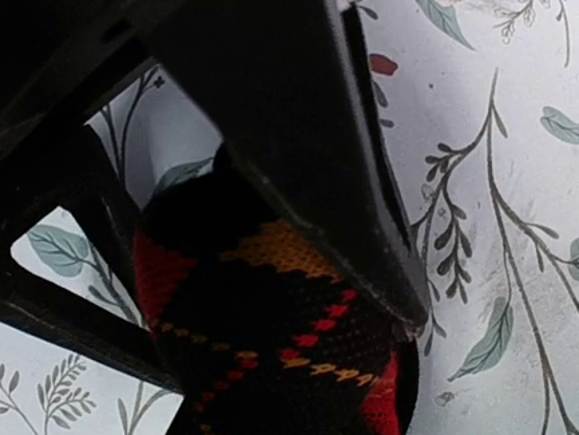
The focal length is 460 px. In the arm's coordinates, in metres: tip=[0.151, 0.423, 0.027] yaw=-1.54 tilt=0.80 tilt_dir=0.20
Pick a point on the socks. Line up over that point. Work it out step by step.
Socks: pixel (262, 352)
Going straight down, the gripper lands at: (284, 394)
Error right in the picture ~ 0.003 m
Error up in the picture ~ 0.015 m
Picture right, in the arm's axes = (cos(yaw), sin(yaw)) = (cos(-1.54), sin(-1.54)) = (0.031, -1.000)
Picture up, in the arm's axes = (-sin(yaw), cos(yaw)) = (1.000, 0.031)
Move = error right * picture right + error up * picture up = 0.003 * (0.031, -1.000) + 0.015 * (1.000, 0.031) = (0.015, -0.003) m
New position = tip + move = (0.151, 0.423) + (0.015, -0.003) = (0.166, 0.420) m
Length of the move = sqrt(0.015**2 + (-0.003)**2) = 0.015 m
Lined up before moving (within 0.02 m)? 0.015 < 0.02, so yes
